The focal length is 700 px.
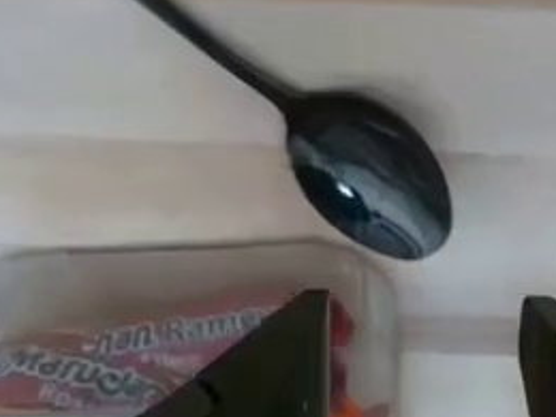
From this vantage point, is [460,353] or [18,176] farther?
[460,353]

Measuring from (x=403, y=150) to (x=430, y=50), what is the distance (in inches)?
1.07

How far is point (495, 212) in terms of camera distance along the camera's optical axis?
206mm

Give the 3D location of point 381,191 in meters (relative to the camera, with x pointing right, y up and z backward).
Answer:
(0.028, 0.004, -0.182)

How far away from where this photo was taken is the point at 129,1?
182 millimetres

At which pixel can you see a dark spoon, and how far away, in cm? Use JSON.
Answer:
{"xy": [368, 180], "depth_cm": 18.2}

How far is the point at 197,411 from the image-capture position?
0.222 ft

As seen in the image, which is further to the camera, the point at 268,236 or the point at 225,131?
the point at 268,236

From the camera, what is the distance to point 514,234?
0.21 meters

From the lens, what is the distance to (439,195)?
0.18 meters

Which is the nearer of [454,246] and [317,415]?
[317,415]

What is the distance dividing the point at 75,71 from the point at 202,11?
0.04 m

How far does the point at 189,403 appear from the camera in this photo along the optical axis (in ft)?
0.23

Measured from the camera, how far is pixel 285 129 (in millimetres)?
199

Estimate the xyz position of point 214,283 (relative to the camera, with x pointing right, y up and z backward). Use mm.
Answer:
(-21, -26, -242)

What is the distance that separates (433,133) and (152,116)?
8.0cm

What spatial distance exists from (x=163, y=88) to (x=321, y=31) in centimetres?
4.8

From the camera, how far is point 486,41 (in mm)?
173
